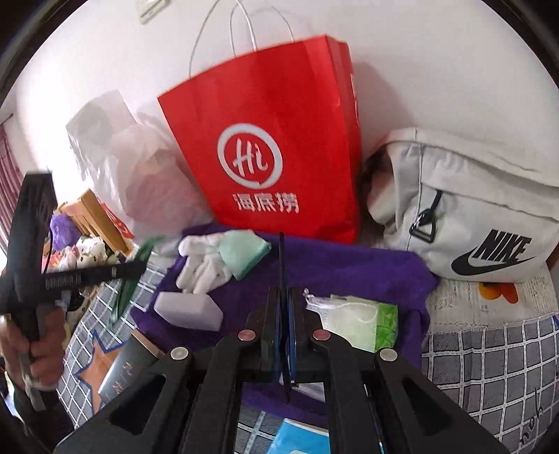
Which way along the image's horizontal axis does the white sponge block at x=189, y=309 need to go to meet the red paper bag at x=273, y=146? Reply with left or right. Right.
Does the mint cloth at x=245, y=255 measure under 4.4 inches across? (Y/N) Y.
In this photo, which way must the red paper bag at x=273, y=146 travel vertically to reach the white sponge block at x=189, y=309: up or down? Down.
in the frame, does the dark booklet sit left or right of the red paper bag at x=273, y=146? Left.
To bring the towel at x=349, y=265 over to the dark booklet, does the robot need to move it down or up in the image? Down.
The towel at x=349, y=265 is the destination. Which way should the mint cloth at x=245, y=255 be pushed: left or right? Right.
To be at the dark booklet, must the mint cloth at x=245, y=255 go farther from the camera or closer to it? Closer.
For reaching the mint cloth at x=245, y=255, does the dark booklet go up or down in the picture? Up.
